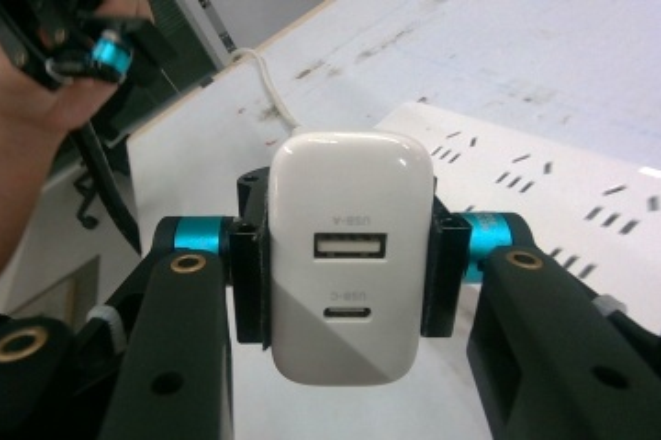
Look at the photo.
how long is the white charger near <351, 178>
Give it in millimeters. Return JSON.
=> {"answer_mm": 58}
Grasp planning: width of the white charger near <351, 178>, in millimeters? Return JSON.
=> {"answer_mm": 34}
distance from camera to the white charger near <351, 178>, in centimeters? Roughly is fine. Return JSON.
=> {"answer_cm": 9}
